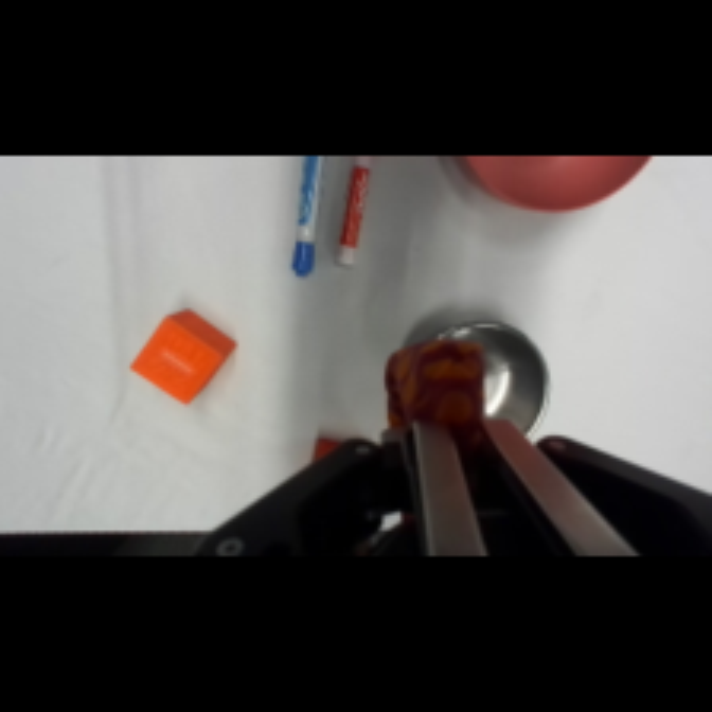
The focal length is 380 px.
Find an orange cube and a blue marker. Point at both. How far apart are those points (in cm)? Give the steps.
Orange cube: pixel (185, 351), depth: about 31.8 cm
Blue marker: pixel (306, 249), depth: about 34.3 cm
Difference across the image: about 13.3 cm
Depth difference = 34.3 - 31.8 = 2.5 cm
Total distance = sqrt(difference across the image^2 + depth difference^2) = sqrt(13.3^2 + 2.5^2) = 13.5 cm
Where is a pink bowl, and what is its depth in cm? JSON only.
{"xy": [551, 182], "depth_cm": 34.2}
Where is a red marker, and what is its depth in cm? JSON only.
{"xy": [360, 173], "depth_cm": 32.9}
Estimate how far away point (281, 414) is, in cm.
39.1
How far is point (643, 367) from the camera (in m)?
0.408
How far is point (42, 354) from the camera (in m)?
0.360
